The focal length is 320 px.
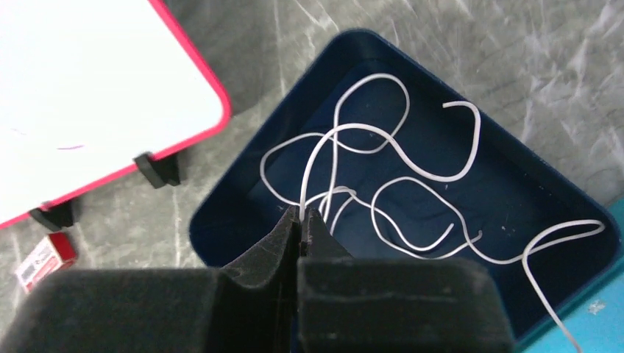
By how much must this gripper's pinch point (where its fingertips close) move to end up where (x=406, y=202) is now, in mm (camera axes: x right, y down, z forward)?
(69, 1, 78)

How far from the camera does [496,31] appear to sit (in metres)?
0.211

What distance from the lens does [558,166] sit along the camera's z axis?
19.9 cm

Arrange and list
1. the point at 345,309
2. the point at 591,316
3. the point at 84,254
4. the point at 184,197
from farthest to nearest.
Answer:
1. the point at 84,254
2. the point at 184,197
3. the point at 591,316
4. the point at 345,309

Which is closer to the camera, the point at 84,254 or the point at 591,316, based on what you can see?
the point at 591,316

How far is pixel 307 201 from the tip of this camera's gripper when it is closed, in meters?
0.102

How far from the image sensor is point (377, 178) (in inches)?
9.21

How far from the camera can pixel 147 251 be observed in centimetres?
30.8

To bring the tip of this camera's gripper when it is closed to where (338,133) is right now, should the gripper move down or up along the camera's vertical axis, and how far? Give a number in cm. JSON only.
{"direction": "up", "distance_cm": 5.0}

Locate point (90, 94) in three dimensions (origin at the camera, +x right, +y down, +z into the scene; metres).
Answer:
(-0.165, -0.059, 0.230)

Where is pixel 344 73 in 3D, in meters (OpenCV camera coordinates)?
(0.019, -0.075, 0.234)

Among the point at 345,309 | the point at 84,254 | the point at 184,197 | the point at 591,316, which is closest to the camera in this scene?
the point at 345,309

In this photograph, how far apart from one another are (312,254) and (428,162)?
0.159 metres

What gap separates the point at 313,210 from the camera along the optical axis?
0.440ft

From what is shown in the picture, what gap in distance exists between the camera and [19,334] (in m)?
0.029

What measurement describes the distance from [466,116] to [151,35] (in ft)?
0.654

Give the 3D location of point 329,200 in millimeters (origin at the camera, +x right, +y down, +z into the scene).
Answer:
(9, 19, 241)

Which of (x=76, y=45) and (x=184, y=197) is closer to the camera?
(x=76, y=45)

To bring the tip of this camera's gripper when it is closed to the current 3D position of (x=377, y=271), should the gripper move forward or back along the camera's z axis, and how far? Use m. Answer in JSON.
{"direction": "back", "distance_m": 0.116}

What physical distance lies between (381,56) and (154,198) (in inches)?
9.55

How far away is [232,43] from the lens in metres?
0.279

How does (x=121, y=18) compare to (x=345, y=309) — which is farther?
(x=121, y=18)

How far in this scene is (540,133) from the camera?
0.202 m

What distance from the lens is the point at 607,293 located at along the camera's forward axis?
0.618 ft

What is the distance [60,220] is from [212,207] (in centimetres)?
21.2

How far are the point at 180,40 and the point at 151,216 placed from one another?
0.181m

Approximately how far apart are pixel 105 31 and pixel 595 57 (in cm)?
30.4
